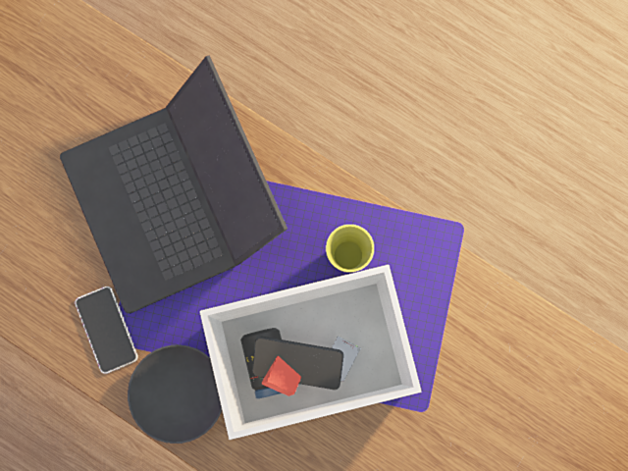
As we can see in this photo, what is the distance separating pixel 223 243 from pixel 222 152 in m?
0.175

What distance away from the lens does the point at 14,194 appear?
1737 mm

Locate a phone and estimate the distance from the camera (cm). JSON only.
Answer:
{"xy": [106, 330], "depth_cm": 169.5}

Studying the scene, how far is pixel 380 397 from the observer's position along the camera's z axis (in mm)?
1467

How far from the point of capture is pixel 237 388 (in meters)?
1.685

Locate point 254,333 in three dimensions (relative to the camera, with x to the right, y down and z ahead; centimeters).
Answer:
(-10.1, 16.5, 163.3)

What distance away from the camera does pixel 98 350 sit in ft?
5.546

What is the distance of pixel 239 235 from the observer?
166.0 cm

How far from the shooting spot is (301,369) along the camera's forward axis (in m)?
1.593

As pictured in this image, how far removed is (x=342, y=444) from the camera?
5.493 ft

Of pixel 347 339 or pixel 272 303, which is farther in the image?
pixel 347 339

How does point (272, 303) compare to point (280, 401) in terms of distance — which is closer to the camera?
point (272, 303)

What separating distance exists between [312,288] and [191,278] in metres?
0.301

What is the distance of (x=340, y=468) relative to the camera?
166.9cm

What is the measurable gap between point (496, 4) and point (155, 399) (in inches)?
55.79

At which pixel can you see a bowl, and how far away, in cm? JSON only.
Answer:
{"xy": [175, 394], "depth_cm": 168.3}

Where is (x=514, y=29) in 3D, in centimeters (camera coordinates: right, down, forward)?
(51.8, -53.0, 248.9)

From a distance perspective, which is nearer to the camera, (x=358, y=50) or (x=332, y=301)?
(x=332, y=301)

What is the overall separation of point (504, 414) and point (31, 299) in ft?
2.810
